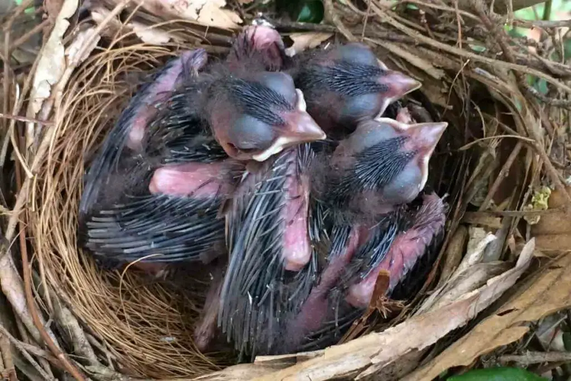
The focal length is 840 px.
1. Distance of the nestling with open beak seen at [366, 222] from the lens, in metres?
0.191
